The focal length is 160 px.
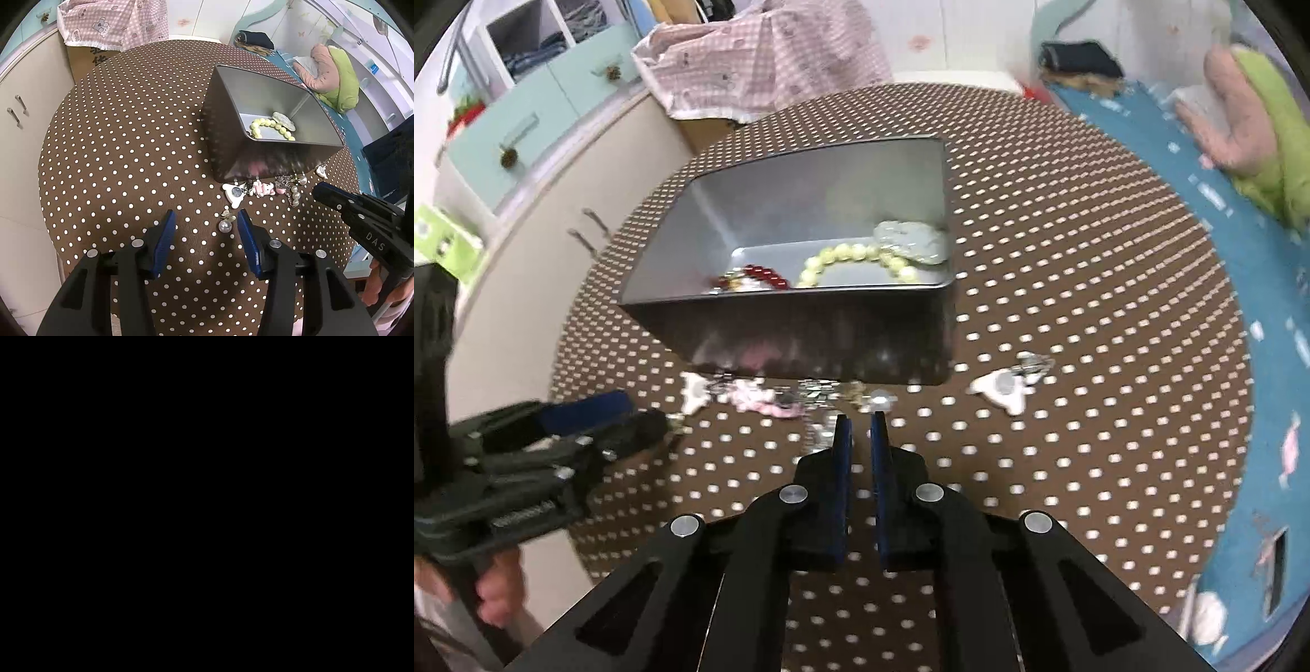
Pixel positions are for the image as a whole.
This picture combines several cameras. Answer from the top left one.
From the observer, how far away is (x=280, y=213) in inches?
6.20

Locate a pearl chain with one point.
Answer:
(295, 194)

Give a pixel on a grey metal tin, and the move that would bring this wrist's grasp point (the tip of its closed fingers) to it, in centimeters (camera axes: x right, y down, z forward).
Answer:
(227,144), offset (1.5, -5.6, -1.2)

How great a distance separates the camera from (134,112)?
0.168 m

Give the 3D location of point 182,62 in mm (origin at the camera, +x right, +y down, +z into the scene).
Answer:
(-47, -202, 240)

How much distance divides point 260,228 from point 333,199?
0.099 metres

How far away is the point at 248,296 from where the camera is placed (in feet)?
0.368

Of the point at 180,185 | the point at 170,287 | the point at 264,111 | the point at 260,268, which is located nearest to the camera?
the point at 260,268

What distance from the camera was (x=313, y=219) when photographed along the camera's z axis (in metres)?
0.165

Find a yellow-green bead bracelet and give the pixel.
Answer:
(269, 127)

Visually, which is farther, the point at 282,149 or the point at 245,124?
the point at 245,124

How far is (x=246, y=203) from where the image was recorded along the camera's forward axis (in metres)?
0.153

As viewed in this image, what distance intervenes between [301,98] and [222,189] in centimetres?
17.3

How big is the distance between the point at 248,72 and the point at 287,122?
0.103 metres

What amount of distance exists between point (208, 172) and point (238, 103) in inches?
3.91

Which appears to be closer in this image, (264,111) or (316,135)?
(316,135)

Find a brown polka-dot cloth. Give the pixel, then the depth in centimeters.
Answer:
(129, 155), 14.4 centimeters

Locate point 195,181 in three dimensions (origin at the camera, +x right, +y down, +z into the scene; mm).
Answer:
(-11, 7, 150)

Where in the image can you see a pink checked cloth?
[111, 20]

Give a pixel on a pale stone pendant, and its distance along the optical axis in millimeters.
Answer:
(284, 120), 205 millimeters

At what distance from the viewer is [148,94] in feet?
0.608

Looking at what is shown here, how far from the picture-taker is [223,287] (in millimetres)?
113

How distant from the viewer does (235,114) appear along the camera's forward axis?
0.337ft
